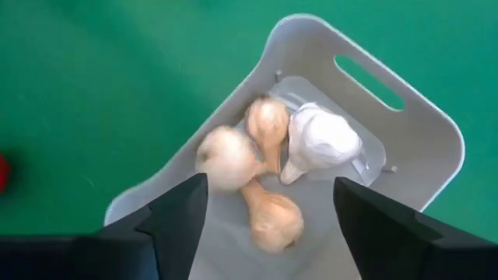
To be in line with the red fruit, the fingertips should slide 25.1 cm to the left.
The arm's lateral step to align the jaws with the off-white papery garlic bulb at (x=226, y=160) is 2.7 cm to the left.
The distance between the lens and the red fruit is 24.5 cm.
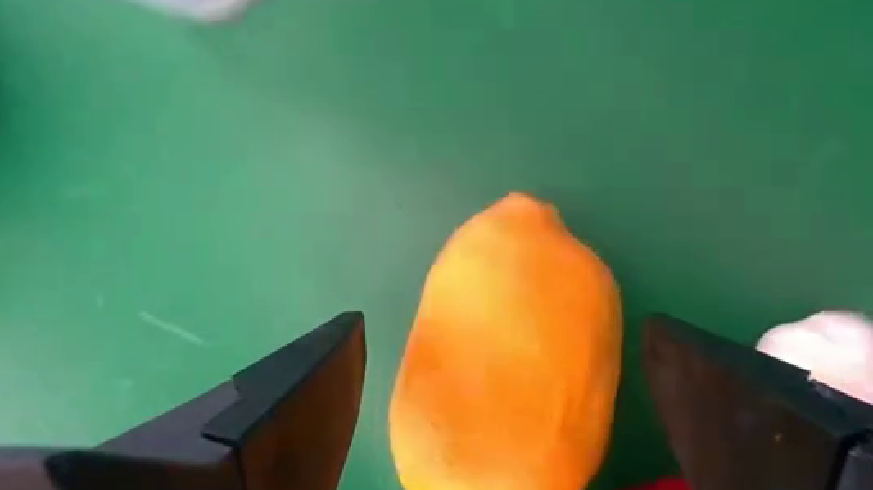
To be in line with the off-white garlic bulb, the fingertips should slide 7.4 cm to the right.
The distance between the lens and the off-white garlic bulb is 11.2 cm.
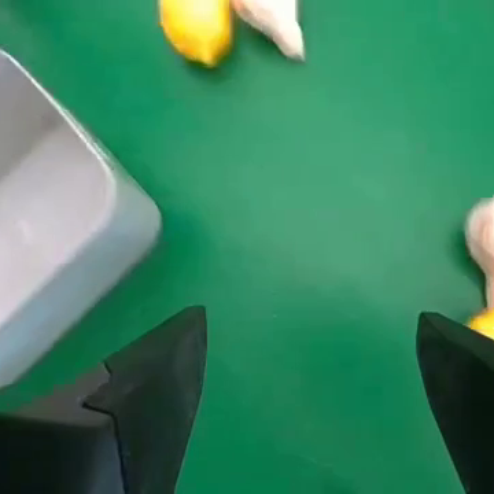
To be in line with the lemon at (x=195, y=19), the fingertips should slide 6.2 cm to the left.
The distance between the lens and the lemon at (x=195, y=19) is 28.3 cm.
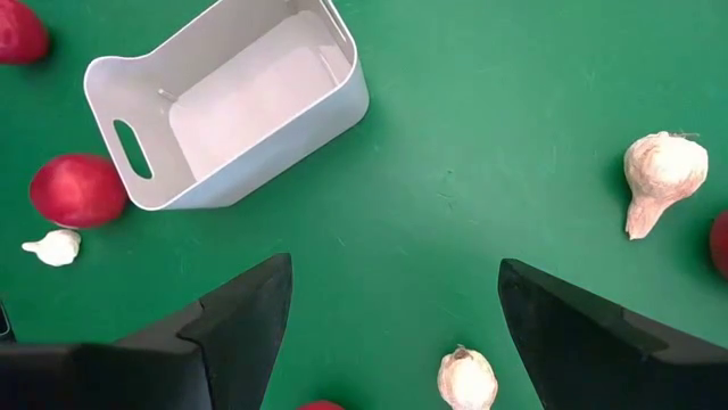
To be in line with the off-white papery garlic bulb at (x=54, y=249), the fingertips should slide 30.9 cm to the left.
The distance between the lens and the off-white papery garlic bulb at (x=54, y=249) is 34.9 cm.
